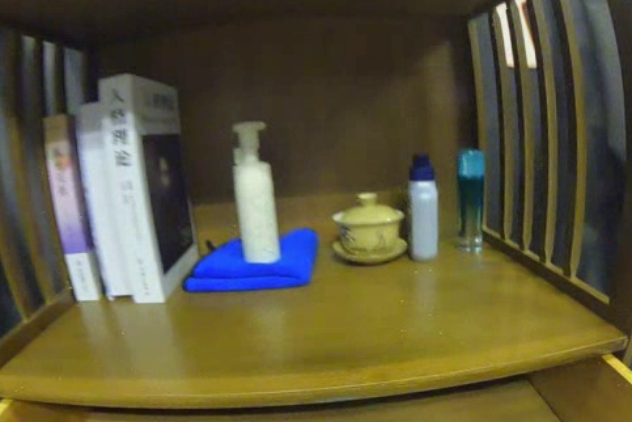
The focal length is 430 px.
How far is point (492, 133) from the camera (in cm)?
51.9
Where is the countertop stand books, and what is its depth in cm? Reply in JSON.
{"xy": [134, 189], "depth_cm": 38.8}
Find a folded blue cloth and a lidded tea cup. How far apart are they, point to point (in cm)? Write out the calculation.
Folded blue cloth: pixel (246, 275), depth ≈ 44.9 cm
Lidded tea cup: pixel (369, 228), depth ≈ 47.5 cm
Gap in the image plane ≈ 14.6 cm
Depth gap = 47.5 − 44.9 = 2.6 cm
Total distance = √(gap in the image plane² + depth gap²) = √(14.6² + 2.6²) = 14.8 cm
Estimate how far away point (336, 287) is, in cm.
43.5
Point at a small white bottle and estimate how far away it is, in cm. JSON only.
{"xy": [424, 209], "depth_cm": 47.2}
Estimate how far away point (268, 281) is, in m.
0.444
